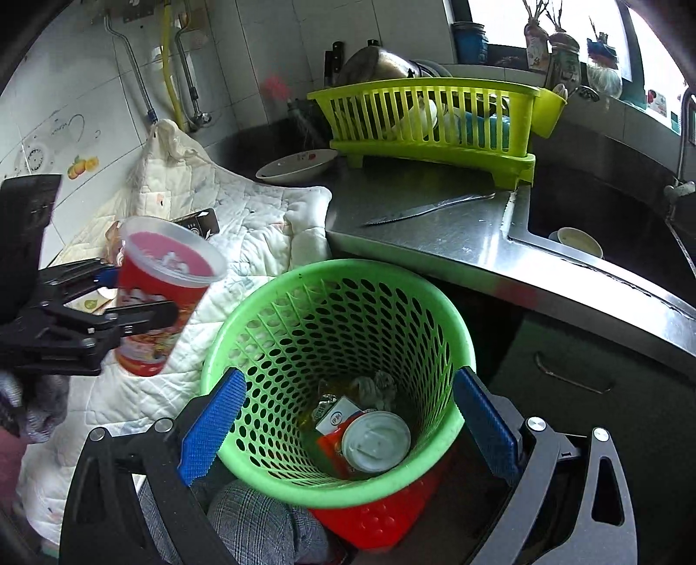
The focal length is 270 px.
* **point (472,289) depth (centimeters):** 27
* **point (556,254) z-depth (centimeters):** 23
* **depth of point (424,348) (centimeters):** 31
